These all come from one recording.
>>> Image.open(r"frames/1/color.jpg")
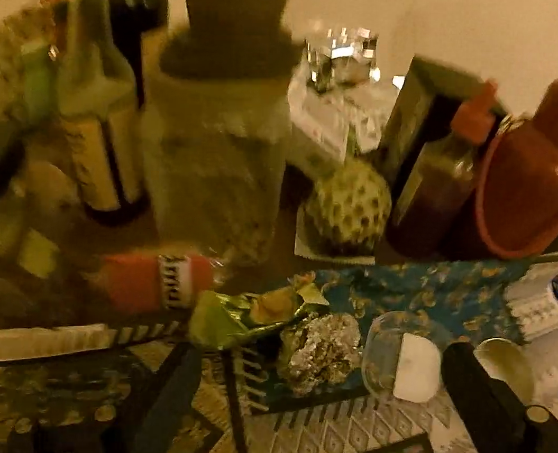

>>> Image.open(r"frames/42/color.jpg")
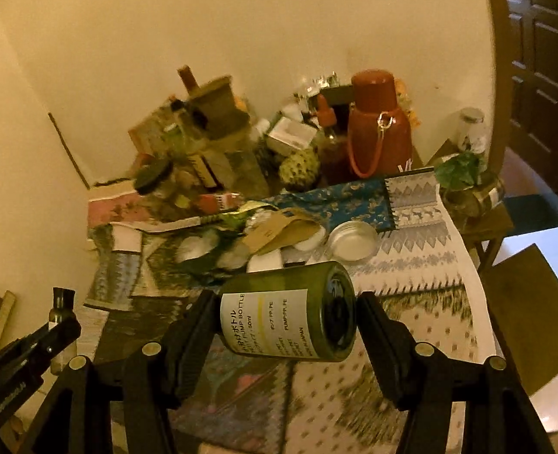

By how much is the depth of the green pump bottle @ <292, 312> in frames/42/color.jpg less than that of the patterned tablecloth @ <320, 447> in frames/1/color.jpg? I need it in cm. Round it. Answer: 8
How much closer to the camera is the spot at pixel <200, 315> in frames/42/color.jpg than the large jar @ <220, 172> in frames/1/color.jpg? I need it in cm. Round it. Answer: 9
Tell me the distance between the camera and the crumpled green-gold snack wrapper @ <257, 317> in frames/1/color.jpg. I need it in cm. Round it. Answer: 18
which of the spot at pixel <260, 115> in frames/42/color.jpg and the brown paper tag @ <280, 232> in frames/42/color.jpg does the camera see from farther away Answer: spot at pixel <260, 115> in frames/42/color.jpg
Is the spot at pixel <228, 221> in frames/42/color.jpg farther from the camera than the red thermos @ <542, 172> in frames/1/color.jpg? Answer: yes
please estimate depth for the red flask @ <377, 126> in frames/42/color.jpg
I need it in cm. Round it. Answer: 35
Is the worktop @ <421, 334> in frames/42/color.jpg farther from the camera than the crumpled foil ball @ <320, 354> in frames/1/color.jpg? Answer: yes
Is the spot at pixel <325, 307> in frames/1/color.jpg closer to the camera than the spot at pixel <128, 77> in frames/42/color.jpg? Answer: yes
